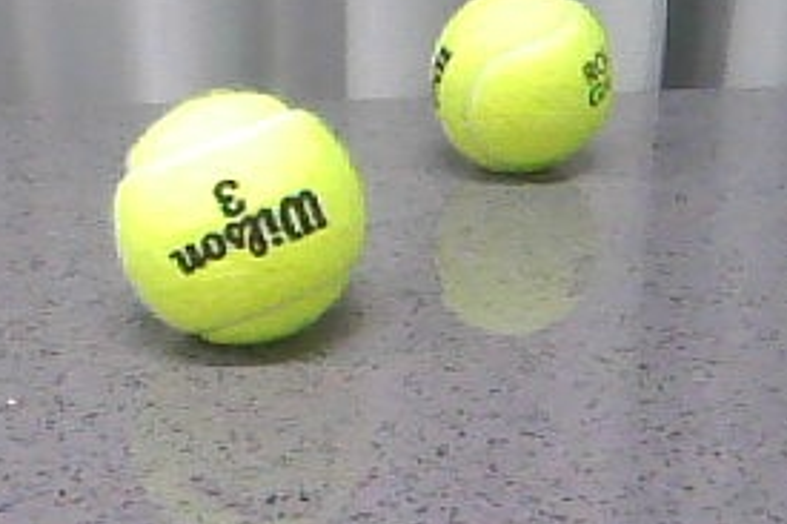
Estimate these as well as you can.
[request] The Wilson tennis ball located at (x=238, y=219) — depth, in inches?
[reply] 14.2 inches
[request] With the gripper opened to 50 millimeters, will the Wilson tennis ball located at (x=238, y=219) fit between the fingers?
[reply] nope
